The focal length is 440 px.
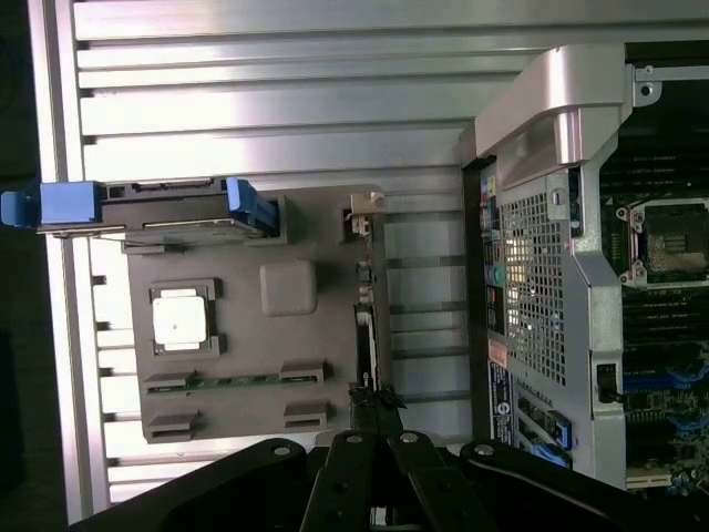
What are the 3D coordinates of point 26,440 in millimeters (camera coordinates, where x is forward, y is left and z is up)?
(1330, 1010, -523)

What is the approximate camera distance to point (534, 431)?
1.020 feet

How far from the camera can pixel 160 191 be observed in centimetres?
22.0

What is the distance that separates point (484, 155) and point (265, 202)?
0.163 m

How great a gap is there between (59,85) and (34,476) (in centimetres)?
144.6

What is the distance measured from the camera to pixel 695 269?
0.367 m

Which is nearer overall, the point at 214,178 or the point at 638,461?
the point at 214,178

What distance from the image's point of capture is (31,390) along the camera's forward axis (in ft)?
4.348

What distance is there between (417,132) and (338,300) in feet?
0.528

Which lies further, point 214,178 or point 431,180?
point 431,180

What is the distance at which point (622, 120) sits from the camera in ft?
0.706

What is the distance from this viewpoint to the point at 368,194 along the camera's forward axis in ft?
0.831

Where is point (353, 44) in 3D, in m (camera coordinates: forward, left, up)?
(0.374, 0.000, 0.195)

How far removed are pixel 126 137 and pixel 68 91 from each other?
0.207 ft

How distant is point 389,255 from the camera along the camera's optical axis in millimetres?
382

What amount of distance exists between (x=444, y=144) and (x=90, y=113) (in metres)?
0.307

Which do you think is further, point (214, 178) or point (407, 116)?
point (407, 116)

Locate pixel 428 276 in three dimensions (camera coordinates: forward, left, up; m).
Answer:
(0.383, -0.065, -0.005)

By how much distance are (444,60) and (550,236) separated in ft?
0.679

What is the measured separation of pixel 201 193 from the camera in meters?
0.221

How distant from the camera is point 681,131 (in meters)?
0.354
